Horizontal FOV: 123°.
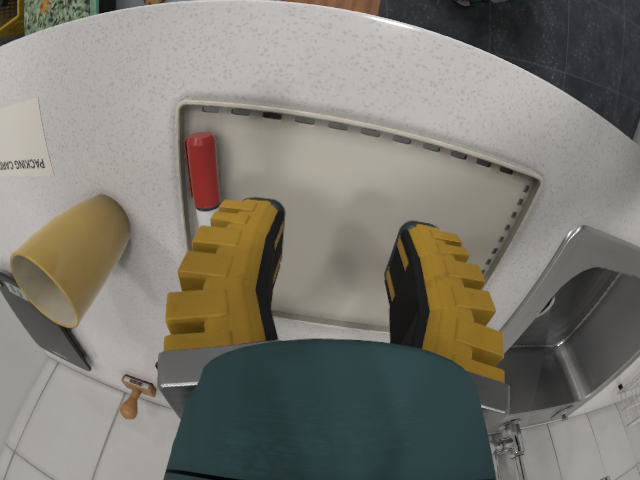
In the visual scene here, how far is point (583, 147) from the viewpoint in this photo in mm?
155

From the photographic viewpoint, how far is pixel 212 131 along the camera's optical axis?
0.17m

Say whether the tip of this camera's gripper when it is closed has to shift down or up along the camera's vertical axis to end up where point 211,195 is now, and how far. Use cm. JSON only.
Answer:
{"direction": "up", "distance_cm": 3.5}

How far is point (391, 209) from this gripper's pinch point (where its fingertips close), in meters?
0.09

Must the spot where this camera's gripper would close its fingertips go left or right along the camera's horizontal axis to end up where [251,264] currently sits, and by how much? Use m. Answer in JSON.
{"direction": "left", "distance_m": 0.027}

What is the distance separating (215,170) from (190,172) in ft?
0.05

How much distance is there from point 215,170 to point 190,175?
0.02 metres

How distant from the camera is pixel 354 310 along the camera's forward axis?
25.6 cm

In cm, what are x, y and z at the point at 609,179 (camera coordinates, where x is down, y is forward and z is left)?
(-5.1, 16.5, -24.6)

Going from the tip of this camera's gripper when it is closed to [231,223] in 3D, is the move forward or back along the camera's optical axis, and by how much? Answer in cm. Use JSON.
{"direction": "back", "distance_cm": 2.0}

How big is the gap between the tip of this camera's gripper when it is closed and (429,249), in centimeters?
3.6

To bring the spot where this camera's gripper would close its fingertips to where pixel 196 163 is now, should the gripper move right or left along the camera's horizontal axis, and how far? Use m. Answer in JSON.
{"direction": "left", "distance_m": 0.081}

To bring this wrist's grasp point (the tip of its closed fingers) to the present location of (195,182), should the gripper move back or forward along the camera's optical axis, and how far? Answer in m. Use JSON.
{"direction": "forward", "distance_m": 0.054}

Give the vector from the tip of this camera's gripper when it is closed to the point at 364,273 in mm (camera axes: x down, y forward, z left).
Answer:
(20, 113, -28)

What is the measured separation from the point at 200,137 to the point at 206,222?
0.190 feet

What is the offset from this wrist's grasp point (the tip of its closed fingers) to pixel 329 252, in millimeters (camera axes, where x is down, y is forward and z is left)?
(3, 103, 0)

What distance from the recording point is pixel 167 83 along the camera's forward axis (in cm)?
15.5

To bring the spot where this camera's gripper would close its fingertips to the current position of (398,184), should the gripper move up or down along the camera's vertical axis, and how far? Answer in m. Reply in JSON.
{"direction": "up", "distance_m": 0.042}

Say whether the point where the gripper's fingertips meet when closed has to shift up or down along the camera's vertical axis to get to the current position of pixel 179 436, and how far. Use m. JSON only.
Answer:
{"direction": "down", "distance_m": 0.028}

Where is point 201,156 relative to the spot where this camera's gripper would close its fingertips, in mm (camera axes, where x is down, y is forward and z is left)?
(-56, 44, 77)
